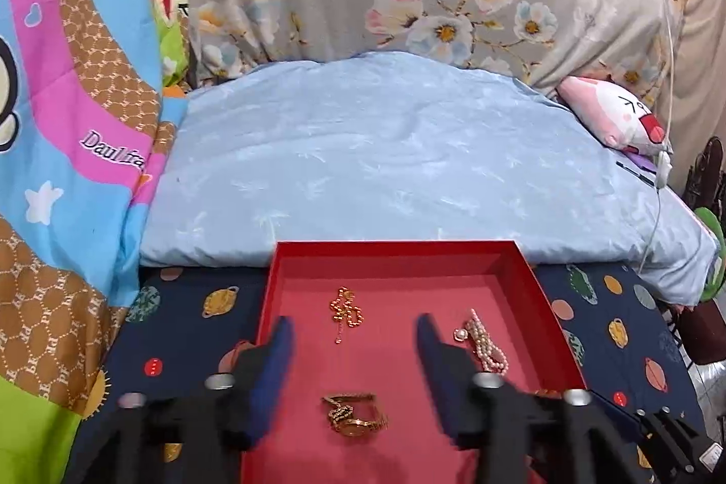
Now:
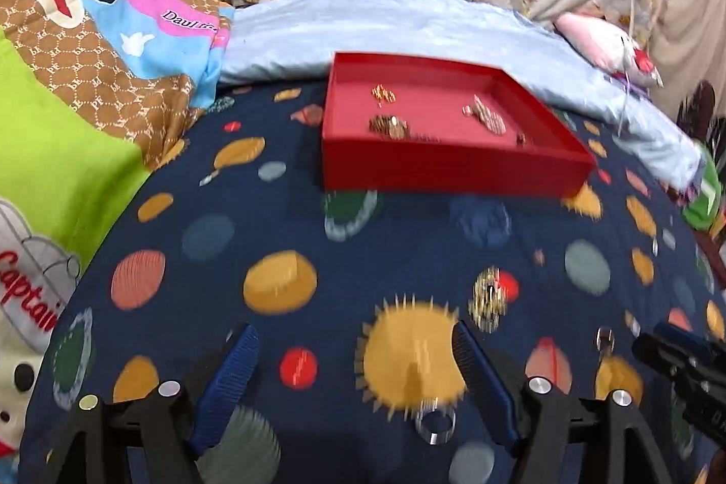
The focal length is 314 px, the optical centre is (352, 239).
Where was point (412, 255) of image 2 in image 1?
out of view
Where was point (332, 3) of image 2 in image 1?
[304, 82]
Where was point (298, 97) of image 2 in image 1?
[232, 310]
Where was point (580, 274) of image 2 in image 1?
out of view
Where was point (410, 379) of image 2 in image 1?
out of view
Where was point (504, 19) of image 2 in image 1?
[503, 90]
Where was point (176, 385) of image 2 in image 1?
on the gripper
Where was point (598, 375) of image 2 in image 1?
out of view
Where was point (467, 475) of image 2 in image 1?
out of view
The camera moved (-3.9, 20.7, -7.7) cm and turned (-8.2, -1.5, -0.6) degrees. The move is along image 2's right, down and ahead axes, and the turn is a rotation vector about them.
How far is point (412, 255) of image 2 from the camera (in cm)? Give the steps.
Same point in image 1: out of view, so can't triangulate
Estimated depth ~ 20.3 cm
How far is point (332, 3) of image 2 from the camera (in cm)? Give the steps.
Same point in image 1: (304, 82)
Lens distortion: too large to triangulate
Estimated depth ~ 75.0 cm
